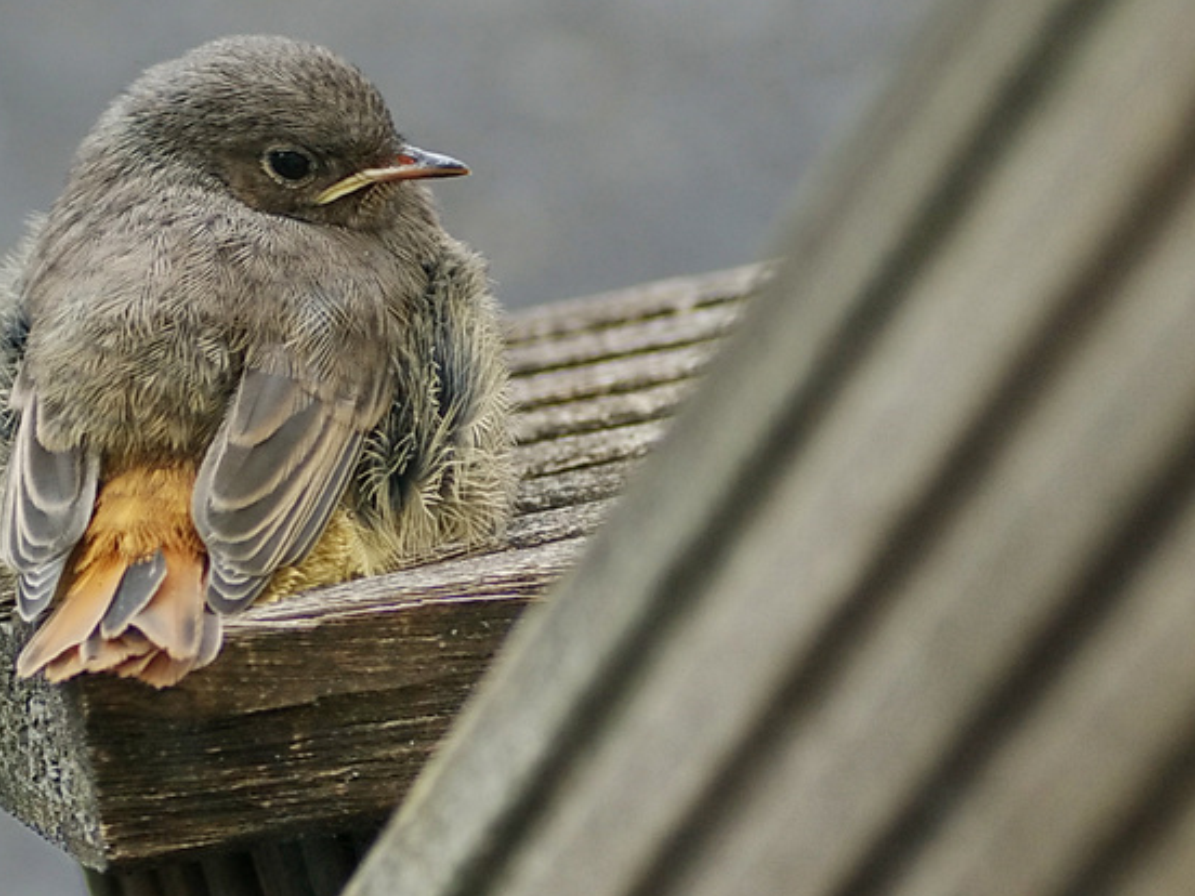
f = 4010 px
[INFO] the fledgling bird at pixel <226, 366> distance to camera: 484 mm
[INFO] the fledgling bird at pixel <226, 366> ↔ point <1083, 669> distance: 195 mm
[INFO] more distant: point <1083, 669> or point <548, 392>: point <548, 392>
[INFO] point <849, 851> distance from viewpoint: 318 mm
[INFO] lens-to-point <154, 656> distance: 413 mm
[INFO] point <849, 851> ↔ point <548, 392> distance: 230 mm
